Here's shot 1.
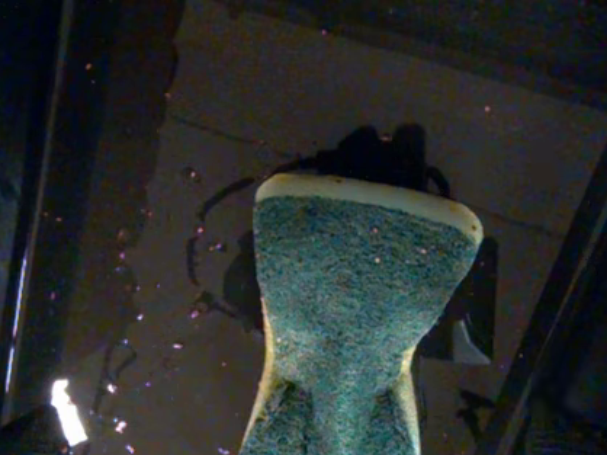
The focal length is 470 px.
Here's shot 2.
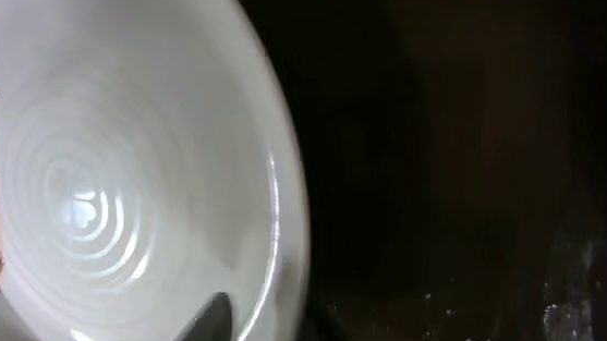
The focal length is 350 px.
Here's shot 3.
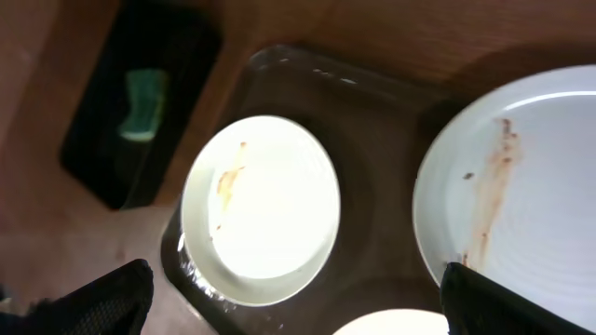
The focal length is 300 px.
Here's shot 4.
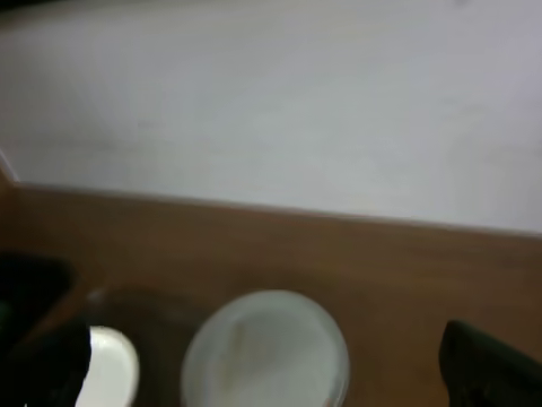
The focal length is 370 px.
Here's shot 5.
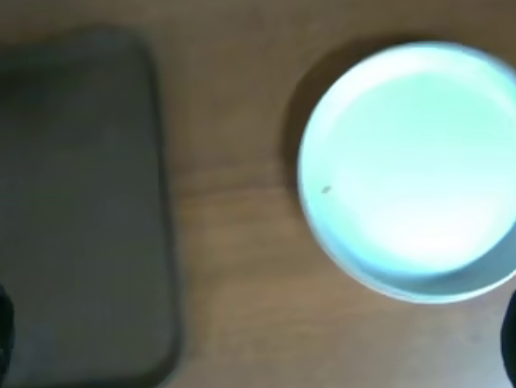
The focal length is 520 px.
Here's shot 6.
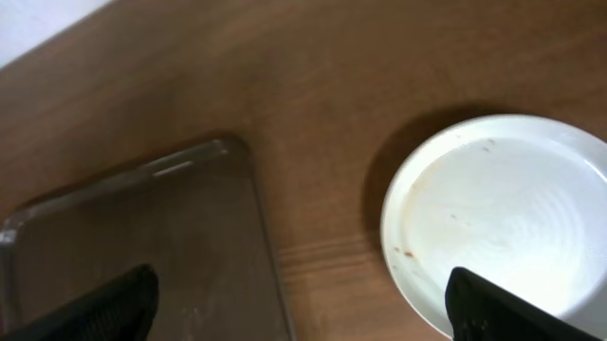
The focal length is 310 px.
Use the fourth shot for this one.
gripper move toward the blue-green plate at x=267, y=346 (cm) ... 0.3 right, then 27.4 down, then 26.1 forward
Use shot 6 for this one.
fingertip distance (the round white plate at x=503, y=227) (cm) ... 23.3
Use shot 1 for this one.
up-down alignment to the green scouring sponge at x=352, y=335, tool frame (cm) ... 0.3 up
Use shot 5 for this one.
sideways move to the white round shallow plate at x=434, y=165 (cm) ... 13.6 right
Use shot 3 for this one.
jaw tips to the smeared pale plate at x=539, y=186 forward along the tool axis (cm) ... 11.3
